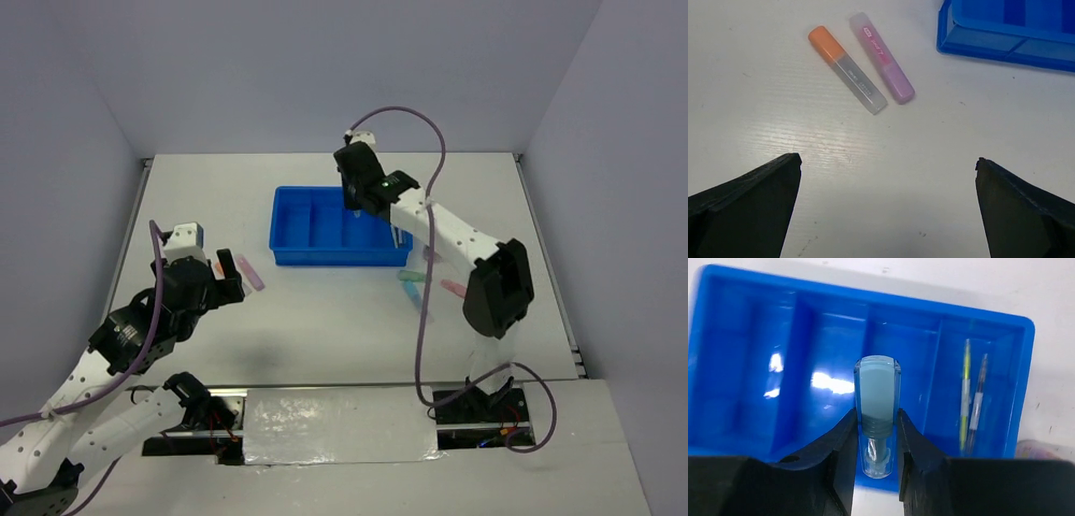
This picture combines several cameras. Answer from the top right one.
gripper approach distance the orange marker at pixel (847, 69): 20.0 centimeters
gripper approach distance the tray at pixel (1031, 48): 22.3 centimeters
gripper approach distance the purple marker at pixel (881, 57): 21.5 centimeters
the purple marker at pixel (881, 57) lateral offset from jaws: Left by 1.6 centimeters
